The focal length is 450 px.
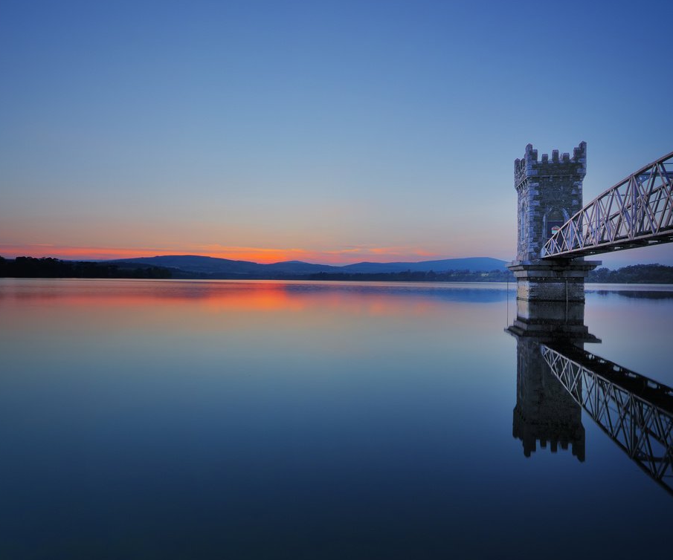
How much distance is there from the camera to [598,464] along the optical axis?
5609mm

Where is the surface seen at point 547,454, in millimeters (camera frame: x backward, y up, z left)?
(-5930, -2299, -2783)

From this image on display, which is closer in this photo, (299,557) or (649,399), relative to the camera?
(299,557)

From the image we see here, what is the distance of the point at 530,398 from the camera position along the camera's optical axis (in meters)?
8.96

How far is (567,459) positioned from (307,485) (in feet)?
11.2

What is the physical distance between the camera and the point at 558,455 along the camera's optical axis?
5.90m

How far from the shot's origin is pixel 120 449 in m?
5.79

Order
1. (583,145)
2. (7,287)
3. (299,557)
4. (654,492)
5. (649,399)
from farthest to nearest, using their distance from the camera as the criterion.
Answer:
(7,287)
(583,145)
(649,399)
(654,492)
(299,557)

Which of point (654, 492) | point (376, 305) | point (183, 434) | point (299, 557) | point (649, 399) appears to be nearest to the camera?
point (299, 557)

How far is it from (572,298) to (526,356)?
812 inches

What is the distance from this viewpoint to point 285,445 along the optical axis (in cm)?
602

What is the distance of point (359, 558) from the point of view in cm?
350

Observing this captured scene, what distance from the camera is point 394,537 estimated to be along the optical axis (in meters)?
3.79

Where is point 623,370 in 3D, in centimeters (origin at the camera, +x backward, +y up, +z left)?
(-1202, -244, -767)

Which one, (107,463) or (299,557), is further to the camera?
(107,463)

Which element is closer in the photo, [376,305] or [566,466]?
[566,466]

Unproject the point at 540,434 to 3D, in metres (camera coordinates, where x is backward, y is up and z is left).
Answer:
(-6.73, -2.32, -3.05)

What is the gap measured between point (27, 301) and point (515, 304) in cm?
4382

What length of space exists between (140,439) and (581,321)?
25573 millimetres

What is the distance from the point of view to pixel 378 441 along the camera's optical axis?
20.4 ft

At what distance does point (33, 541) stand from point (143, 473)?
140 centimetres

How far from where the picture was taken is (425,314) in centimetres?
2959

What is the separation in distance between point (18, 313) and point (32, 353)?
1409 cm
